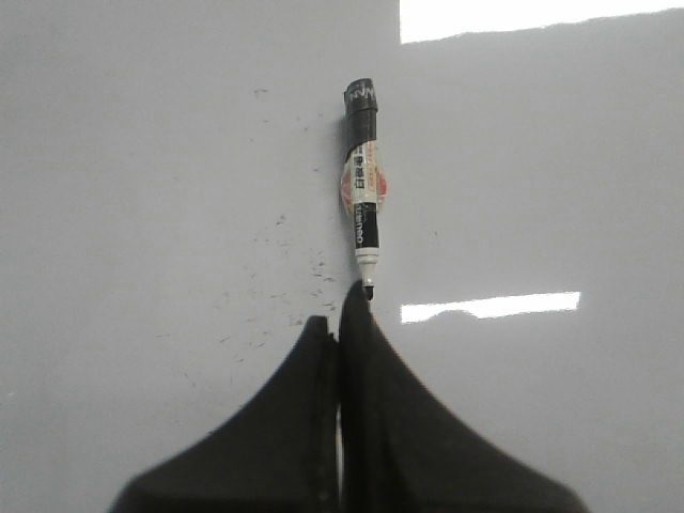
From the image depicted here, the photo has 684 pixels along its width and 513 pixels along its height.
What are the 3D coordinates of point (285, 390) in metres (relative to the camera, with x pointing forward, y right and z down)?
(0.088, -0.010, 0.026)

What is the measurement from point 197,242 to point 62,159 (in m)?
0.11

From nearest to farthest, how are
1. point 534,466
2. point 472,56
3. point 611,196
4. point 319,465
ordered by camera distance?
point 319,465 < point 534,466 < point 611,196 < point 472,56

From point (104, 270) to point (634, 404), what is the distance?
1.109 ft

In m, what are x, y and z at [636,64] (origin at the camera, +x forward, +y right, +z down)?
(0.357, 0.198, -0.114)

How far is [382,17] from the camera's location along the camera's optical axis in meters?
0.37

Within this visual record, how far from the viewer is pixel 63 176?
1.169 ft

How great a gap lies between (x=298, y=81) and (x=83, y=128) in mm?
151

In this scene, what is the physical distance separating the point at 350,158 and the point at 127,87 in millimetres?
168

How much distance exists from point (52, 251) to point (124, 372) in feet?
0.31

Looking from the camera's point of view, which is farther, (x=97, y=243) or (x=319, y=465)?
(x=97, y=243)

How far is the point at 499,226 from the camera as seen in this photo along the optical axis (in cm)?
33.9

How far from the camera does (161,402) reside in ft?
1.06

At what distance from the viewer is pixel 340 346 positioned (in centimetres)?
11.6

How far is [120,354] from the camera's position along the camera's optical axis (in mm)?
331

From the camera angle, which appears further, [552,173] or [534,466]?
[552,173]

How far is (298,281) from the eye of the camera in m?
0.34

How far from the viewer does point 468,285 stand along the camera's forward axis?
33.2cm

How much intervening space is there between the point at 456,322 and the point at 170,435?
188mm

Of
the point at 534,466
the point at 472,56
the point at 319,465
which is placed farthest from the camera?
the point at 472,56

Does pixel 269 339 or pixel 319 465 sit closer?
pixel 319 465

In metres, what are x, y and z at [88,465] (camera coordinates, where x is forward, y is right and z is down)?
(0.318, -0.154, 0.140)

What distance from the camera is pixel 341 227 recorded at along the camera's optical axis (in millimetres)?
343
